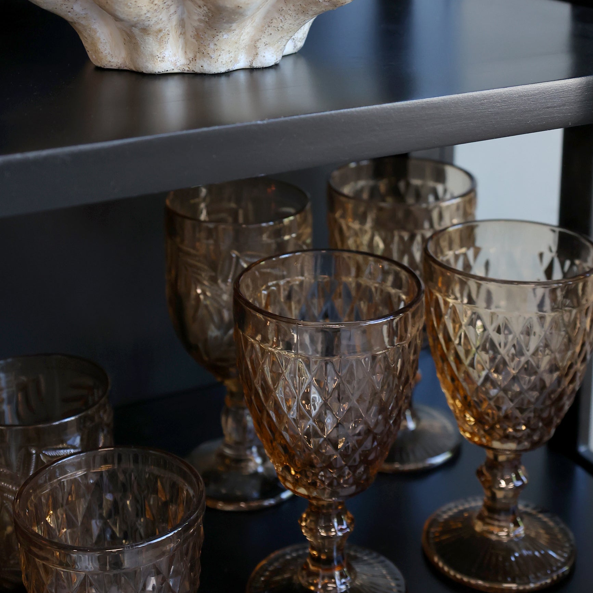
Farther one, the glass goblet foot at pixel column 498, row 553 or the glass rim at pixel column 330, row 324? the glass goblet foot
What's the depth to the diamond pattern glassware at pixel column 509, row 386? roughly 72.9 centimeters
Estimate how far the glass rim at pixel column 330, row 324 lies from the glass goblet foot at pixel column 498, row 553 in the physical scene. roughly 19.2 centimeters
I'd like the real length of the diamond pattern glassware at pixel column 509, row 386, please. roughly 18.3 centimeters
